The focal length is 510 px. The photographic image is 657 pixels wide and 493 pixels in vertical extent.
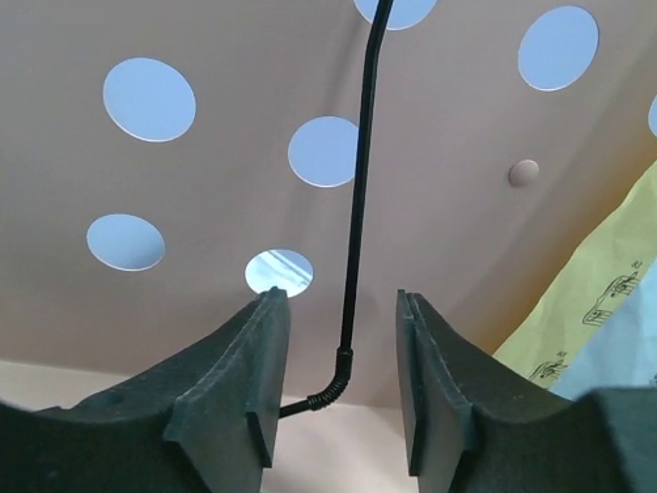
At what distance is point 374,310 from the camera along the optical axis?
167 mm

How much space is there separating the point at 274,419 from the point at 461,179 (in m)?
0.08

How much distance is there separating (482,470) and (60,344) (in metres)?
0.14

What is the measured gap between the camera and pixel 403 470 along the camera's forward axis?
188 millimetres

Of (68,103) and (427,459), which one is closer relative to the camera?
(427,459)

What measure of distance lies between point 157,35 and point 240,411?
0.08 metres

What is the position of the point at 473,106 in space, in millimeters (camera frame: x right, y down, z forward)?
(36, -35, 126)

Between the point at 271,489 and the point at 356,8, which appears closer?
the point at 356,8

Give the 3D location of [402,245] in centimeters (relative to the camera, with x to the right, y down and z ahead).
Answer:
(2.2, 0.0, 15.1)

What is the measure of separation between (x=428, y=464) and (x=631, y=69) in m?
0.11

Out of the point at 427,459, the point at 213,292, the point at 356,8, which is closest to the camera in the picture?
the point at 427,459

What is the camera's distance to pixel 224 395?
82 millimetres

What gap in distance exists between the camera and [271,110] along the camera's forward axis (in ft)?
0.40

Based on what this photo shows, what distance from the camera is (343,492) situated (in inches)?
6.97

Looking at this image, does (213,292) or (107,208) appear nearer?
(107,208)

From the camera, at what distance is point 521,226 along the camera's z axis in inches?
5.92

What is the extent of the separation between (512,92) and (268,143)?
0.06m

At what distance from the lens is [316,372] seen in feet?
0.59

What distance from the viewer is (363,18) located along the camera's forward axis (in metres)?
0.11

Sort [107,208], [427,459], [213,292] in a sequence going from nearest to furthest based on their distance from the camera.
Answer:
[427,459] → [107,208] → [213,292]

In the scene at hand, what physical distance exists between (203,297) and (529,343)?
101 mm

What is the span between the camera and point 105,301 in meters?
0.15

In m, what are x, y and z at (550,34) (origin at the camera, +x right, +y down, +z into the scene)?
(0.052, -0.050, 0.116)
